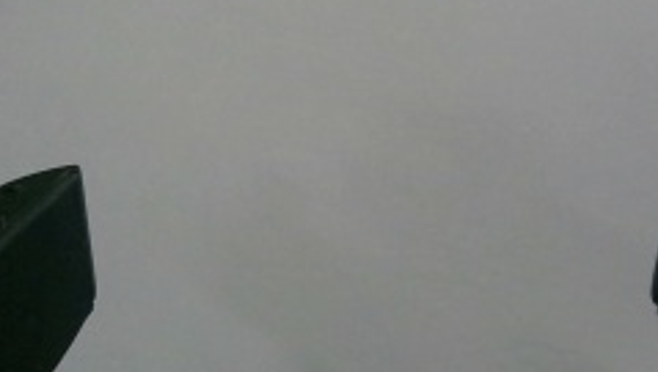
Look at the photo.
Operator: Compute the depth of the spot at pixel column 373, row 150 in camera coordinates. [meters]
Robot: 0.244
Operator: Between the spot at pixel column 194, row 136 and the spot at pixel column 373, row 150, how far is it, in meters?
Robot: 0.079
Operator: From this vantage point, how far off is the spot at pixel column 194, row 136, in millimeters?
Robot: 261
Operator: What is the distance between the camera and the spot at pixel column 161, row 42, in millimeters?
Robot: 298
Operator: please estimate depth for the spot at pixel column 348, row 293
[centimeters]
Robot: 21.1
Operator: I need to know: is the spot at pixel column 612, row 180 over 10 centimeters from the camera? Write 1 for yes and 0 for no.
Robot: 1
